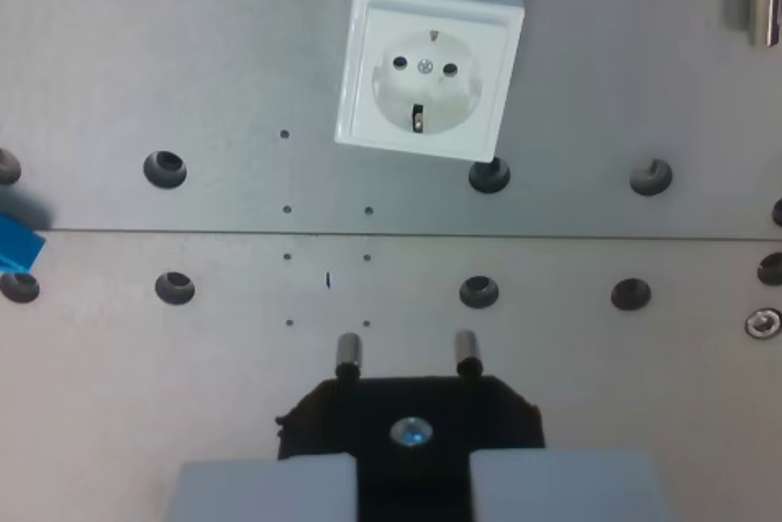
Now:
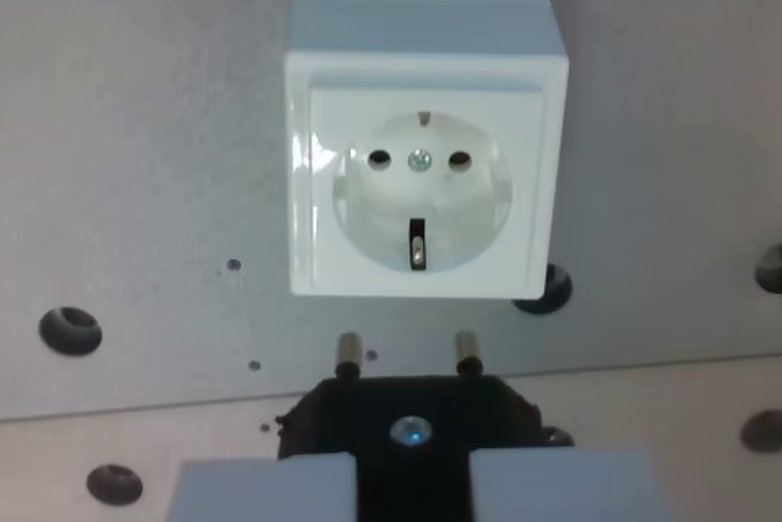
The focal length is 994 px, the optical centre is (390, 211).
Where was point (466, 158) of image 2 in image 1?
[454, 68]
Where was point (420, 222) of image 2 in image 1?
[420, 106]
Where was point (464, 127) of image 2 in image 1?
[457, 44]
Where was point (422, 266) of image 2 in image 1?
[420, 130]
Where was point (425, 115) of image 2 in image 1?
[435, 33]
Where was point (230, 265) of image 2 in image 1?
[282, 134]
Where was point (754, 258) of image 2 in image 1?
[630, 168]
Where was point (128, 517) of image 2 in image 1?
[181, 313]
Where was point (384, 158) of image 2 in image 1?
[403, 62]
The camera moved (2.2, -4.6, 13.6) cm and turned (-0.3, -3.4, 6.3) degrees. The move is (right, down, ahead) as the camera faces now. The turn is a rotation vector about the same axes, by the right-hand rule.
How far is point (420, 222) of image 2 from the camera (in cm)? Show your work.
In image 1: (420, 106)
Lens distortion: small
With the camera's turn undone = (420, 106) rotated by (0.3, 3.4, -6.3) degrees = (467, 94)
Shift in y = 94 - 222 = -128 px
Pixels from centre = 94 - 211 = -117 px
Depth = (focal length · move down - pixels from centre · move ahead) / shift = (994 · (-4.6) - (-117) · 13.6) / (-128) = (-4572.4 - (-1591.2)) / (-128) = -2981.2 / (-128) = 23.3 cm
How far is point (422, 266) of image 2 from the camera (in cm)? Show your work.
In image 1: (420, 130)
Lens distortion: small
With the camera's turn undone = (420, 130) rotated by (0.3, 3.4, -6.3) degrees = (470, 118)
Shift in y = 118 - 266 = -148 px
Pixels from centre = 118 - 211 = -93 px
Depth = (focal length · move down - pixels from centre · move ahead) / shift = (994 · (-4.6) - (-93) · 13.6) / (-148) = (-4572.4 - (-1264.8)) / (-148) = -3307.6 / (-148) = 22.3 cm
